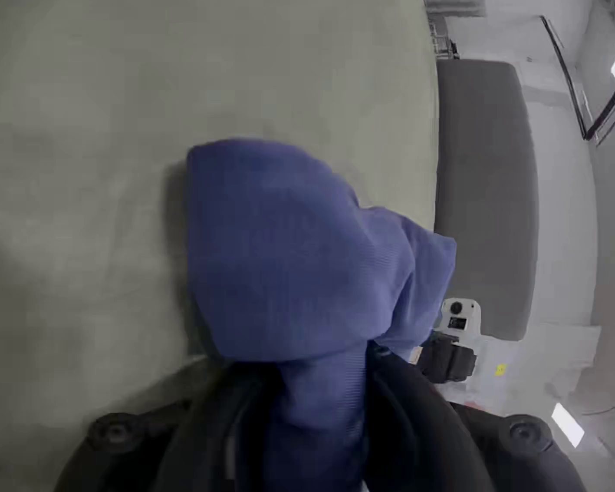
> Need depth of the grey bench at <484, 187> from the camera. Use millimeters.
Its depth is about 868 millimeters.
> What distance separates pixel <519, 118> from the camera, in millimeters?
Roughly 782 millimeters.
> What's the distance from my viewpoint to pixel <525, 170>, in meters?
It's roughly 0.765 meters from the lens.
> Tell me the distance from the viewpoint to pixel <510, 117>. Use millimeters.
Roughly 808 millimeters.
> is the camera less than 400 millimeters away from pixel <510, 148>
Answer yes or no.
no
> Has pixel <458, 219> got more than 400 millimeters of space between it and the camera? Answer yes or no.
yes
